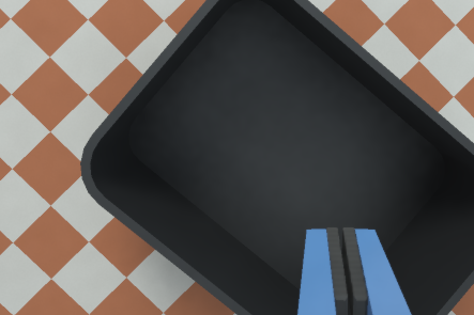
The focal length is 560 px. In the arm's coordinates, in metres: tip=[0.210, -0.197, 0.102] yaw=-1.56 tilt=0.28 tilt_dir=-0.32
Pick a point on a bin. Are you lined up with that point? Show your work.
Bin: at (294, 163)
Going straight down, the gripper lands at: (288, 146)
Error right in the image: about 0.003 m
Error up in the image: about -0.007 m
Image right, in the arm's axes = (cos(yaw), sin(yaw)) = (cos(-1.56), sin(-1.56)) = (0.011, -1.000)
Image up, in the arm's axes = (-sin(yaw), cos(yaw)) = (1.000, 0.011)
Move = error right * image right + error up * image up = 0.003 * (0.011, -1.000) + (-0.007) * (1.000, 0.011) = (-0.007, -0.003) m
New position = tip + move = (0.210, -0.197) + (-0.007, -0.003) = (0.203, -0.200) m
Length of the move = sqrt((-0.007)^2 + (-0.003)^2) = 0.008 m
Lined up (within 0.02 m)? 0.008 < 0.02, so yes
